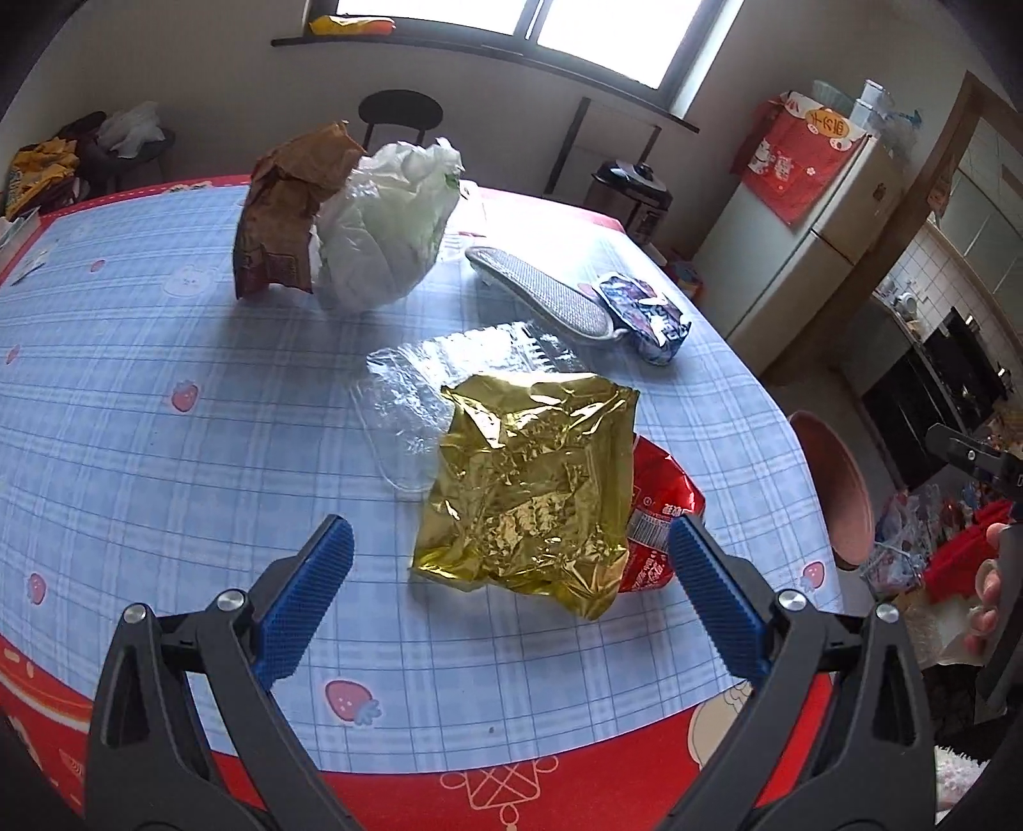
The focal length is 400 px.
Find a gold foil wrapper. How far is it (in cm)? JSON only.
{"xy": [527, 509], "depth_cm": 19.9}
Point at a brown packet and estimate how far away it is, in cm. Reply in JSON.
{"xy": [300, 174], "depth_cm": 22.7}
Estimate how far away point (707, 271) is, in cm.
158.5
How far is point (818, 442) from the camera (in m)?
0.51
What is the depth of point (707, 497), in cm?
29.8
